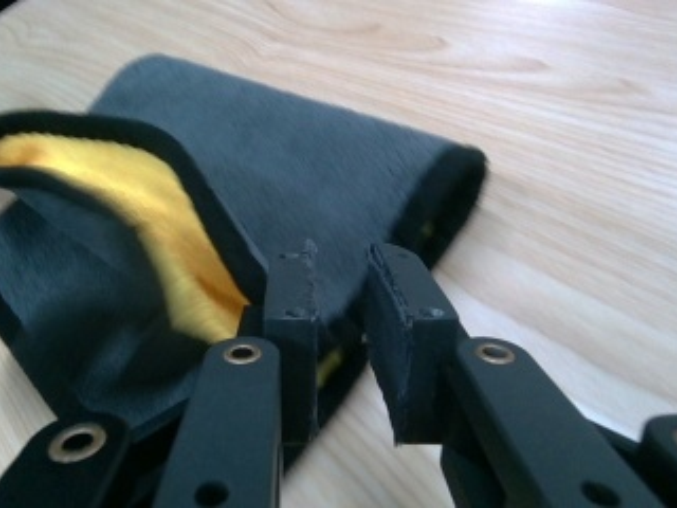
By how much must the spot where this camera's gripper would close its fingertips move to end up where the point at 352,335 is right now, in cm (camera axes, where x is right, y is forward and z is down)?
(0.4, 2.3, 1.7)

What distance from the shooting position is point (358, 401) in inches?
5.40

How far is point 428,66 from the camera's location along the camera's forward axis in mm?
225

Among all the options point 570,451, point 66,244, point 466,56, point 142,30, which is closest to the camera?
point 570,451

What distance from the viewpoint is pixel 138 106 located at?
0.22 m

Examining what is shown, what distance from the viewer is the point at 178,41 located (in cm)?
30.1

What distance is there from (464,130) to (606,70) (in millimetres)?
63

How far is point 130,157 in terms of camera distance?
0.16 m

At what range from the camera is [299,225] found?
164 mm

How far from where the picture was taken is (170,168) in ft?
0.50

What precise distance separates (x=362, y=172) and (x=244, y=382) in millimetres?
112

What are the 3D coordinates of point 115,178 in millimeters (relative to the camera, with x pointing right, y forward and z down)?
(-81, 160, -27)

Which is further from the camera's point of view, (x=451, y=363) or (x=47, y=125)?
(x=47, y=125)

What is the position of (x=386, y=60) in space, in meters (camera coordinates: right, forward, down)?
(0.024, 0.235, -0.098)

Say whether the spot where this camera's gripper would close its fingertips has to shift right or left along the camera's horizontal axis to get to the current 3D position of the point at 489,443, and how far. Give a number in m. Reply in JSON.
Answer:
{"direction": "right", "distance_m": 0.019}

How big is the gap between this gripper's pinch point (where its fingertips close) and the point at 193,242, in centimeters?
5.5

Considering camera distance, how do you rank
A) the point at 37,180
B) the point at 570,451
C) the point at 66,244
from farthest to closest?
the point at 66,244 > the point at 37,180 > the point at 570,451

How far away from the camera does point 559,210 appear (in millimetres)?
165

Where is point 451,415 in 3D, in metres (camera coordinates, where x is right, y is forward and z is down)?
(0.018, 0.074, 0.025)

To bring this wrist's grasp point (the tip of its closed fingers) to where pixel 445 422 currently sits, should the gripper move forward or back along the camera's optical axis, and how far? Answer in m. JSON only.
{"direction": "back", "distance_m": 0.037}

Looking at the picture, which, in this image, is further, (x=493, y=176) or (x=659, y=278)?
(x=493, y=176)

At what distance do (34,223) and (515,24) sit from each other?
0.25m

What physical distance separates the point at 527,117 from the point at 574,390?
4.40 inches

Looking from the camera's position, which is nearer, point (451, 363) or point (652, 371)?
point (451, 363)

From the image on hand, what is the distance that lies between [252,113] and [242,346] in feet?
0.49

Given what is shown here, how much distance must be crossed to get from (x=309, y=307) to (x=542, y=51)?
0.19 metres

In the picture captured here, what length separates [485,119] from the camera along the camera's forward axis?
19.7 centimetres
